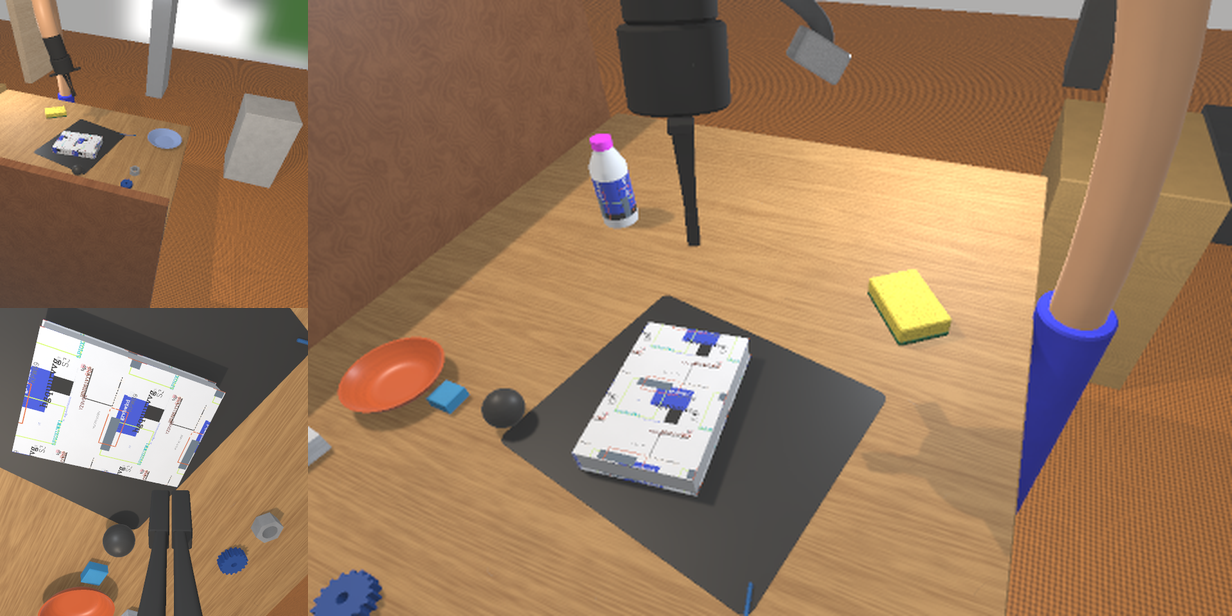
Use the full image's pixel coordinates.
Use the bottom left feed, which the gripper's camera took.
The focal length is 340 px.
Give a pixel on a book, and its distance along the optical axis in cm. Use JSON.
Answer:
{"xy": [112, 409], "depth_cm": 33.6}

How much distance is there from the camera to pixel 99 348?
0.303m

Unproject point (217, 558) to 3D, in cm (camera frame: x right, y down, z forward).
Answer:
(10.3, 15.6, 54.2)

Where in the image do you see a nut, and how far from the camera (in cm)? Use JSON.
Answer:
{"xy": [265, 523], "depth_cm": 49.2}

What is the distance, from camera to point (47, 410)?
325 mm

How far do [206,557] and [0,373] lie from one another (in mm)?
390

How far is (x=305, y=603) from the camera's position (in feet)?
7.777

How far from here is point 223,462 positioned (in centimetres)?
43.8

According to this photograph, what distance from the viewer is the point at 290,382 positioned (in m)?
0.391

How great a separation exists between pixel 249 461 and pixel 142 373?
203 millimetres

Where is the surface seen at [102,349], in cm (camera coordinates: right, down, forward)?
(-4.6, -10.1, 30.4)

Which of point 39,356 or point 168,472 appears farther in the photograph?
point 168,472

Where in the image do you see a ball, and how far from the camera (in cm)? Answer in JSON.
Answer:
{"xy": [118, 540], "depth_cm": 42.6}

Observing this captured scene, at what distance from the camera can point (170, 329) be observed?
13.13 inches

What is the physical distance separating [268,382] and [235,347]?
63 mm

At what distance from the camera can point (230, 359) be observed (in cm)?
36.2

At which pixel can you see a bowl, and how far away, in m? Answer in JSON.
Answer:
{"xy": [78, 603], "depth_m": 0.530}

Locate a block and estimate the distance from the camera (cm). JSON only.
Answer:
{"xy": [94, 573], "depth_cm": 48.3}

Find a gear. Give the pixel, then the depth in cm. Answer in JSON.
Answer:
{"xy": [232, 561], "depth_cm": 52.8}

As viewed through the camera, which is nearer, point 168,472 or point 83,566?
point 168,472

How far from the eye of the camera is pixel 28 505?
16.42 inches

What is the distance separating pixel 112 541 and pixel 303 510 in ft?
0.992
